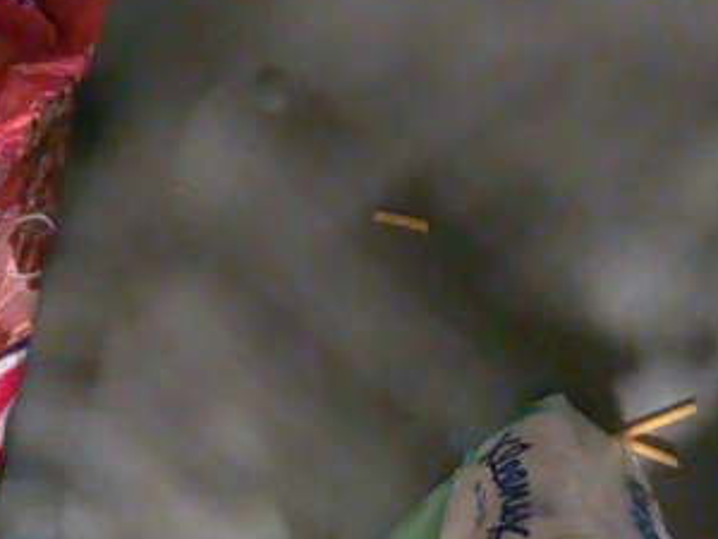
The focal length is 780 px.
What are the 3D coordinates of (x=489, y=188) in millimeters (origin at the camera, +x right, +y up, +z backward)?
(23, 14, -136)

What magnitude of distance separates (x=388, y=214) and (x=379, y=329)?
23mm

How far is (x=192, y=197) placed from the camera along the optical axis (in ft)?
0.458

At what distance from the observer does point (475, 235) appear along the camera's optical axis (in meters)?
0.139

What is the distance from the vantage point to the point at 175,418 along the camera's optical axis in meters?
0.156

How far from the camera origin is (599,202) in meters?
0.135

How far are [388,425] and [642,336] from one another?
5.1 centimetres

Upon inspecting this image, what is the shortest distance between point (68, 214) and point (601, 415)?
108 millimetres

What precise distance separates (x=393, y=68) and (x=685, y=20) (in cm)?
4.7

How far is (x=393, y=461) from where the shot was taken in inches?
6.14

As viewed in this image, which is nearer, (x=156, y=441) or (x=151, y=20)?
(x=151, y=20)

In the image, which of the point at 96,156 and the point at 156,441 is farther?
the point at 156,441

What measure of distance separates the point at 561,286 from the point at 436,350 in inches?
1.02

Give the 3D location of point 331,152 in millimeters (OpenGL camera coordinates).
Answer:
(-5, 20, -135)

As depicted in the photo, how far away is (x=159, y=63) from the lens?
13.2cm

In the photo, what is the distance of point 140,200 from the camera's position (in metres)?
0.140

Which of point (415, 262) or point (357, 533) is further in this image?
point (357, 533)

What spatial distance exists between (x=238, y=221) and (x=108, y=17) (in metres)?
0.040

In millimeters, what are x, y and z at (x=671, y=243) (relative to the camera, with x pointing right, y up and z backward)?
(55, 5, -137)

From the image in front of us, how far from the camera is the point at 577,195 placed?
13.5 centimetres

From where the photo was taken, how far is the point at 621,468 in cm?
13.5
